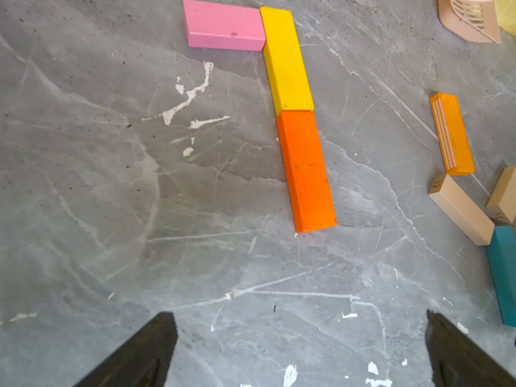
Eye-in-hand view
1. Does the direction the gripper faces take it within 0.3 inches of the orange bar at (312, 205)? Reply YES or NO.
NO
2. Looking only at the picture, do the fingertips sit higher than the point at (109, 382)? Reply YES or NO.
YES
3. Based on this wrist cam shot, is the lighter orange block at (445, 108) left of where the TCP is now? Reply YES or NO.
NO
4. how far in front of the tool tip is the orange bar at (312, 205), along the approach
around 4.0 inches
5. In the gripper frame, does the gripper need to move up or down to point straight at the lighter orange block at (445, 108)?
up
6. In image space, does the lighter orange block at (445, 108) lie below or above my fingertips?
above
